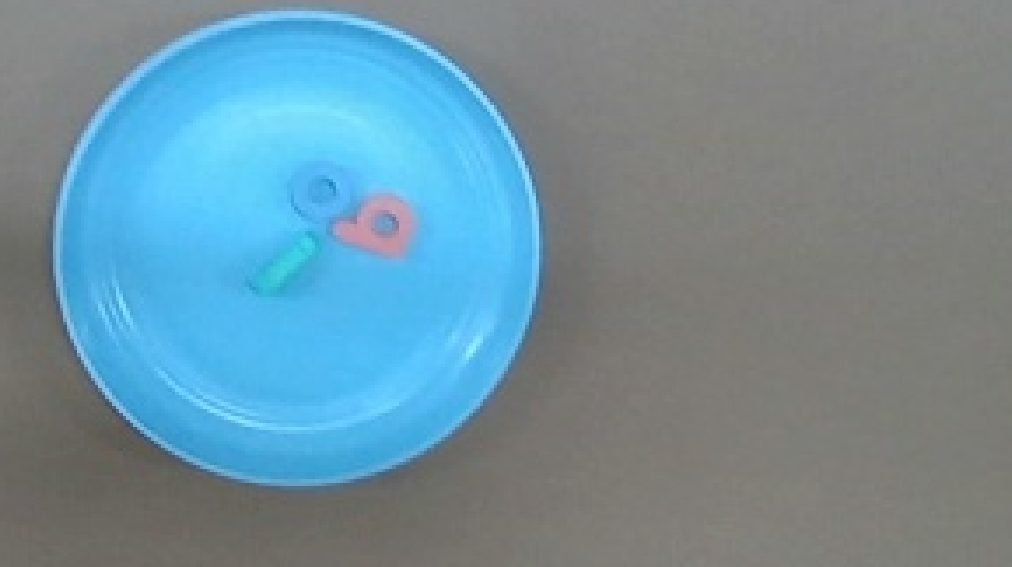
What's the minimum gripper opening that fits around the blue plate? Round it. roughly 20 centimeters
